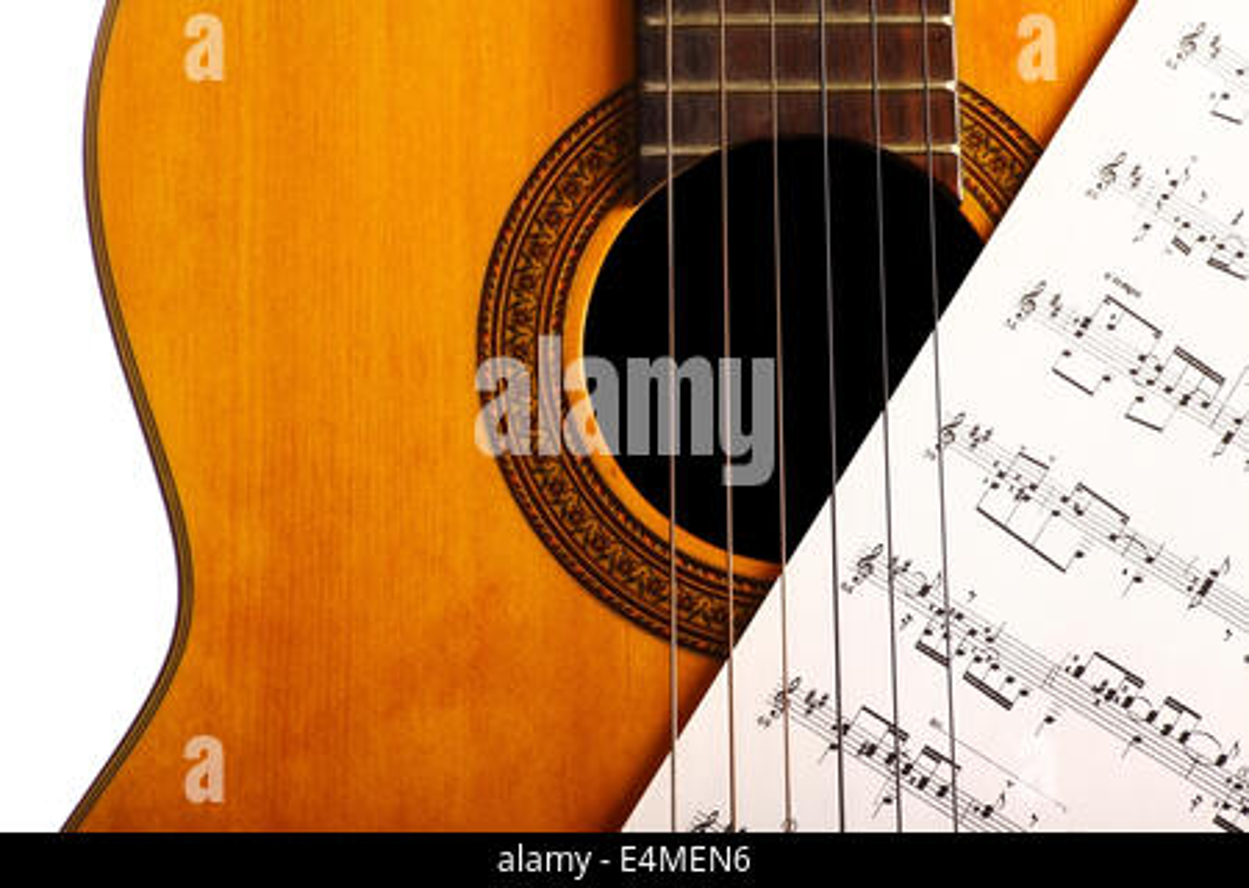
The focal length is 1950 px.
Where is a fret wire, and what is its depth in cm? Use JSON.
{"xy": [889, 145], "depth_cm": 38.3}
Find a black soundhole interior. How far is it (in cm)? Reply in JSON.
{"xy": [803, 312], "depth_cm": 38.5}
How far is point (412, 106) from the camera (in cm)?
38.2
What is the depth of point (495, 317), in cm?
38.1
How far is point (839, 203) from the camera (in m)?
0.388
